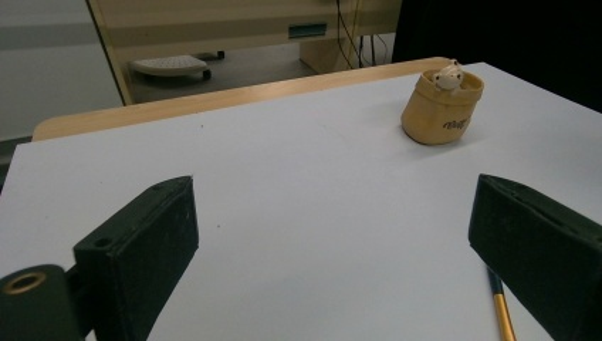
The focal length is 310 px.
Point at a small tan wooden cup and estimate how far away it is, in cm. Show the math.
Location: (438, 111)
Edge pixels: (413, 92), (468, 119)
Size in the image = sqrt((468 - 413)**2 + (119 - 92)**2) = 61 px
True size ~ 7.5 cm
Distance = focal length * true size / size in the image = 310 * 7.5 / 61 = 38.1 cm
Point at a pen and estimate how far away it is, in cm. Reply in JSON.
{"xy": [504, 323], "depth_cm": 22.2}
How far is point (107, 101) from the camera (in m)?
1.290
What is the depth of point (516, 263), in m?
0.079
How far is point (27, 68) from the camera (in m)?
1.092
